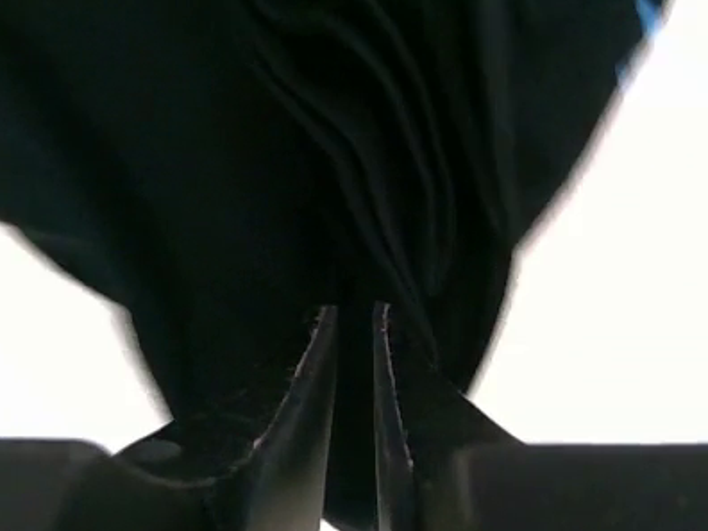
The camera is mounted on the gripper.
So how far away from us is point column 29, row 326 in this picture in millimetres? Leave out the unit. 224
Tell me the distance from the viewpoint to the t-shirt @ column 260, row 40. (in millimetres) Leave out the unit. 201
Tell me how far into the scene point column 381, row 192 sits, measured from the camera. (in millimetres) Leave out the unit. 204
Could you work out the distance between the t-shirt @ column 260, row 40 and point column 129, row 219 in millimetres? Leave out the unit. 64
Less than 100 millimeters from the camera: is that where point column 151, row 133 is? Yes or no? No.
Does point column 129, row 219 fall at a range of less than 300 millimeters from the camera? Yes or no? Yes.
